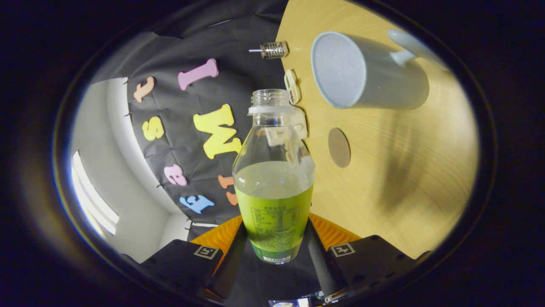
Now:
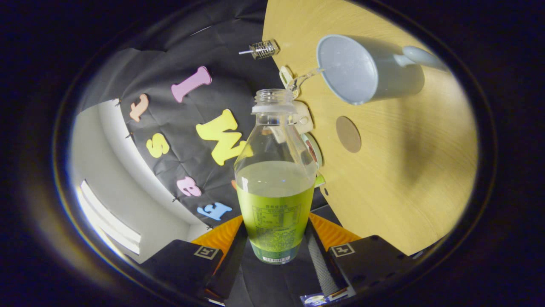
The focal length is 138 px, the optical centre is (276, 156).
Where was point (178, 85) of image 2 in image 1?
[185, 73]
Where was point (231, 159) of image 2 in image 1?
[222, 154]
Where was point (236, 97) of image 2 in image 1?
[238, 93]
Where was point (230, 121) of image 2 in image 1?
[227, 116]
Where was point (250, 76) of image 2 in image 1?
[255, 75]
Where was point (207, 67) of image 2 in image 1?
[216, 60]
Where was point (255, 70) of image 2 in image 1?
[261, 70]
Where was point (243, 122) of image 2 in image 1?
[240, 119]
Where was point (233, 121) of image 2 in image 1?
[230, 117]
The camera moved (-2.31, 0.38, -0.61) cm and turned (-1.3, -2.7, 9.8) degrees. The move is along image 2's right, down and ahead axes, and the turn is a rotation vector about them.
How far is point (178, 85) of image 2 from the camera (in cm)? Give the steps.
In image 1: (185, 73)
Lens distortion: too large to triangulate
Depth by eye ~ 56.3 cm
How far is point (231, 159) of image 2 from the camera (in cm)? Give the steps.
In image 1: (222, 154)
Lens distortion: small
Without the rotation = (222, 154) rotated by (1.3, 2.7, -9.8) degrees = (230, 159)
Disparity in x = 230 - 231 = -1 px, too small to triangulate
Depth by eye ~ 87.4 cm
